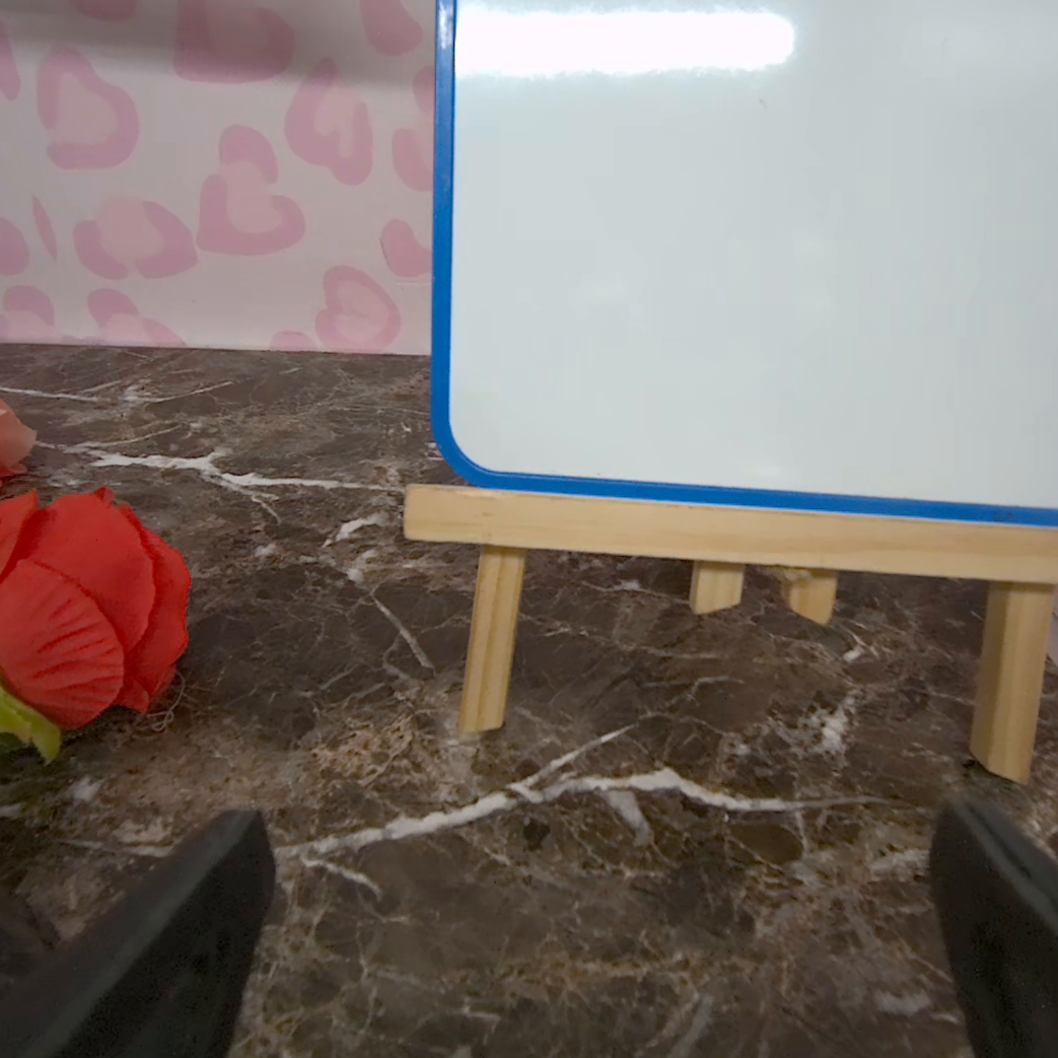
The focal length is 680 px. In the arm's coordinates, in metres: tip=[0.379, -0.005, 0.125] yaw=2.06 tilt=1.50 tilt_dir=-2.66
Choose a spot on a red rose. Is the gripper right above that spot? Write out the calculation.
Red rose: pixel (86, 587)
Going straight down, the gripper lands: below the image
Gap right in the image ~ -0.159 m
Gap up in the image ~ 0.111 m
Image right, in the arm's axes = (cos(yaw), sin(yaw)) = (cos(2.06), sin(2.06)) = (-0.470, 0.883)
Image up, in the arm's axes = (-sin(yaw), cos(yaw)) = (-0.883, -0.470)
Move = gap right * image right + gap up * image up = -0.159 * (-0.470, 0.883) + 0.111 * (-0.883, -0.470) = (-0.023, -0.193) m
New position = tip + move = (0.379, -0.005) + (-0.023, -0.193) = (0.356, -0.198) m
Distance to move = sqrt((-0.023)**2 + (-0.193)**2) = 0.194 m
Lined up (within 0.02 m)? 0.194 >= 0.02, so no
